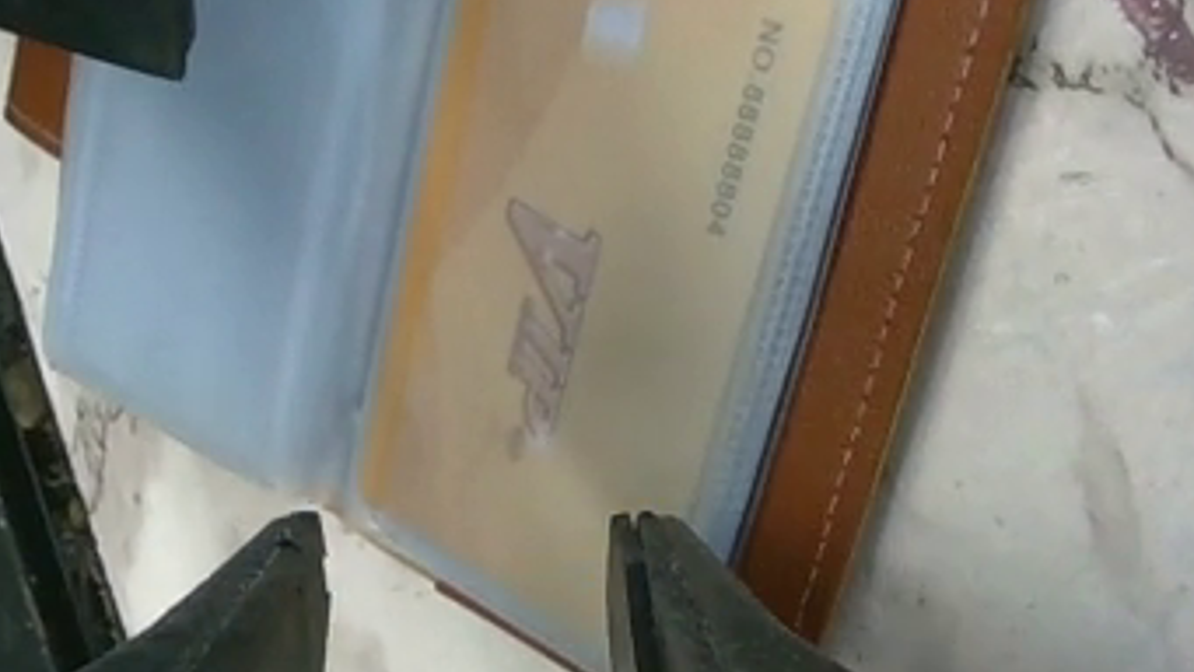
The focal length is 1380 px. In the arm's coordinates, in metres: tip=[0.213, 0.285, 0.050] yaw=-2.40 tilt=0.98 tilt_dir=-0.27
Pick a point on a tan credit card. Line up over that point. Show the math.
Tan credit card: at (632, 75)
Going straight down, the gripper lands at: (623, 505)
Offset right in the image: about 0.003 m
Offset up in the image: about 0.053 m
Image right, in the arm's axes = (cos(yaw), sin(yaw)) = (cos(-2.40), sin(-2.40)) = (-0.737, -0.675)
Image up, in the arm's axes = (-sin(yaw), cos(yaw)) = (0.675, -0.737)
Move = offset right * image right + offset up * image up = 0.003 * (-0.737, -0.675) + 0.053 * (0.675, -0.737) = (0.034, -0.041) m
Target = tip + move = (0.213, 0.285) + (0.034, -0.041) = (0.247, 0.244) m
Length of the move = sqrt(0.034^2 + (-0.041)^2) = 0.053 m
Already lined up (within 0.02 m)? 0.053 >= 0.02, so no
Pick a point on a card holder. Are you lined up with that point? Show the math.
Card holder: at (474, 253)
Going straight down, the gripper lands at: (623, 505)
Offset right in the image: about -0.023 m
Offset up in the image: about 0.032 m
Image right, in the arm's axes = (cos(yaw), sin(yaw)) = (cos(-2.40), sin(-2.40)) = (-0.737, -0.675)
Image up, in the arm's axes = (-sin(yaw), cos(yaw)) = (0.675, -0.737)
Move = offset right * image right + offset up * image up = -0.023 * (-0.737, -0.675) + 0.032 * (0.675, -0.737) = (0.039, -0.008) m
Target = tip + move = (0.213, 0.285) + (0.039, -0.008) = (0.252, 0.277) m
Length of the move = sqrt(0.039^2 + (-0.008)^2) = 0.040 m
Lined up (within 0.02 m)? 0.040 >= 0.02, so no
